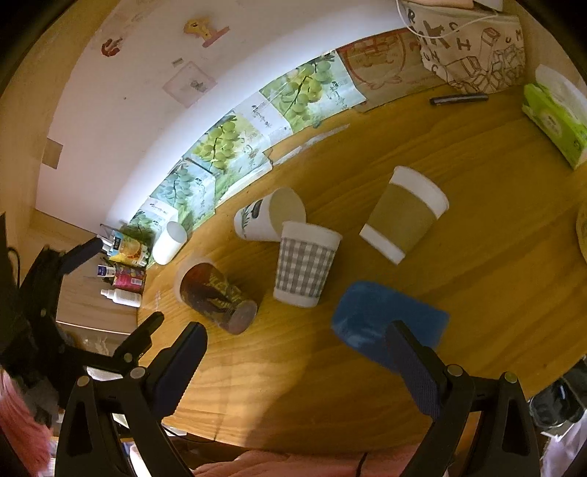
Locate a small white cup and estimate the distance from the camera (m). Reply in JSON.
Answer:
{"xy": [168, 242], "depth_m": 0.432}

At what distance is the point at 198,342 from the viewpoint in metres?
0.10

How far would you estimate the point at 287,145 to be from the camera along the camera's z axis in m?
0.38

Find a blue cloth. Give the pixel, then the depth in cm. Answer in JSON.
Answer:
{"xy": [381, 323], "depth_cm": 17.5}

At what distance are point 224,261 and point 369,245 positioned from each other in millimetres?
246

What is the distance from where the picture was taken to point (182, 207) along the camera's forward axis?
0.53m

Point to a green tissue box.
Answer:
[554,110]

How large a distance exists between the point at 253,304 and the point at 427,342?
221 mm

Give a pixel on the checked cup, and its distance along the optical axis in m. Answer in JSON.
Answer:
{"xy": [305, 264], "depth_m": 0.231}

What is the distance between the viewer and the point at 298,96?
1.118 ft

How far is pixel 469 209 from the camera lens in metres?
0.20

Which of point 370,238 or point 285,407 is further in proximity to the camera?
point 285,407

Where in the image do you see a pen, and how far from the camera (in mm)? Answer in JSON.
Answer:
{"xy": [459, 98], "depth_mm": 217}

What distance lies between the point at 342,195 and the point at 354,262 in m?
0.10

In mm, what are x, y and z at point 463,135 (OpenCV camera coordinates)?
(232, -171, 216)

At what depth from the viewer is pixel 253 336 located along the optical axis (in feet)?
1.01

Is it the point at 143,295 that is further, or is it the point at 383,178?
the point at 143,295

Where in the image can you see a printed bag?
(469, 47)

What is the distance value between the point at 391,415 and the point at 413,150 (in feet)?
1.08

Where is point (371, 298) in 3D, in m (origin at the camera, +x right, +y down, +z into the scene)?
(0.065, 0.034, 0.190)

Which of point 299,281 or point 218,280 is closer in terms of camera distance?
point 299,281

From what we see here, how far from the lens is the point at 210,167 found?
452 millimetres

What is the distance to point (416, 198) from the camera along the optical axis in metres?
0.18
